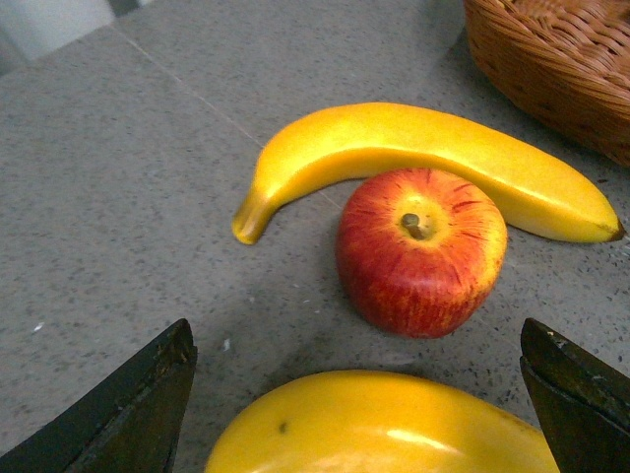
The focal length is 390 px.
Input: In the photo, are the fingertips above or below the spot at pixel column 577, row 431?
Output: above
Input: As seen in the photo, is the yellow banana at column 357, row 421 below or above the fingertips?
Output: below
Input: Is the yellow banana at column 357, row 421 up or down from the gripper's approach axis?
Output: down
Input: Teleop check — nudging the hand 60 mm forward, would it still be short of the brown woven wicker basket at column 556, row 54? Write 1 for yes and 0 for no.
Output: 1
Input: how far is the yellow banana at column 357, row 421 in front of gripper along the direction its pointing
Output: 10 mm
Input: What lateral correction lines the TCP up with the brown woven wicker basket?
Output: right: 110 mm
